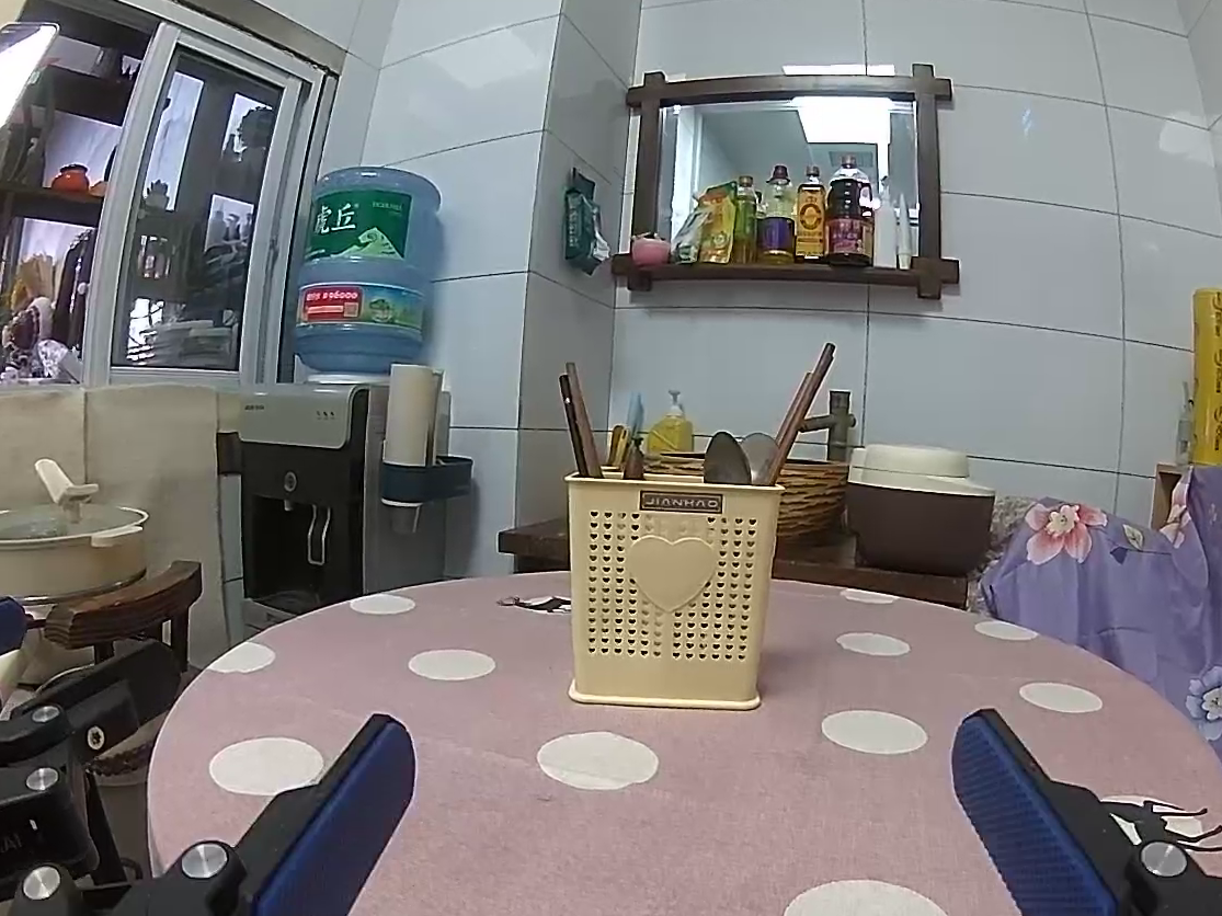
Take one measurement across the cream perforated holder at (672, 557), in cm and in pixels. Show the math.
Physical span: about 12.9 cm
Edges: (572, 585), (767, 597)
Span in the image = sqrt((767 - 572)^2 + (597 - 585)^2) = 195 px
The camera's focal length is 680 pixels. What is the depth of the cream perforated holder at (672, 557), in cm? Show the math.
Distance from the camera = focal length * physical span / span in the image = 680 * 12.9 / 195 = 45.0 cm
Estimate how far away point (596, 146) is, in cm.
134.0
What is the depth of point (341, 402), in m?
0.979
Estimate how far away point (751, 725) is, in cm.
42.8
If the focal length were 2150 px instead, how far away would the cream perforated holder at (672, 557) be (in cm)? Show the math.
Distance from the camera = focal length * physical span / span in the image = 2150 * 12.9 / 195 = 142.2 cm
